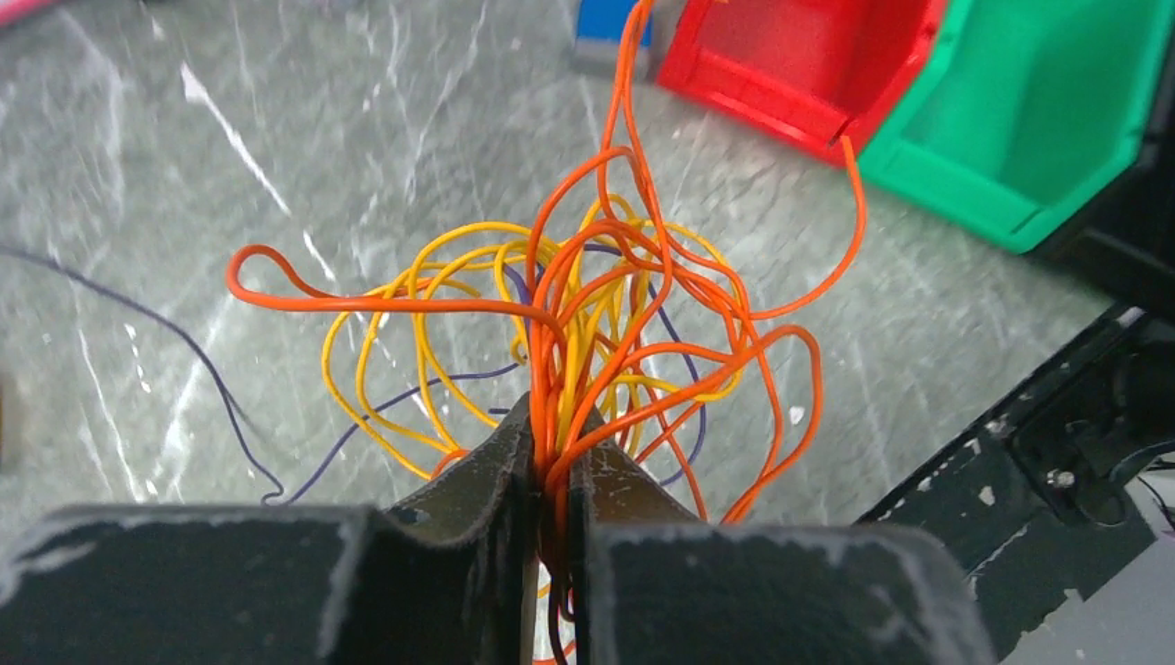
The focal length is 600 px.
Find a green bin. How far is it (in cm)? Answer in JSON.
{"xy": [1009, 135], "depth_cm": 38.5}
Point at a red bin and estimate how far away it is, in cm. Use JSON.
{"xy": [805, 65], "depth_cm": 37.0}
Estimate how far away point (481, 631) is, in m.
0.061
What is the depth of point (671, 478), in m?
0.337
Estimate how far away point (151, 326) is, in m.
0.312
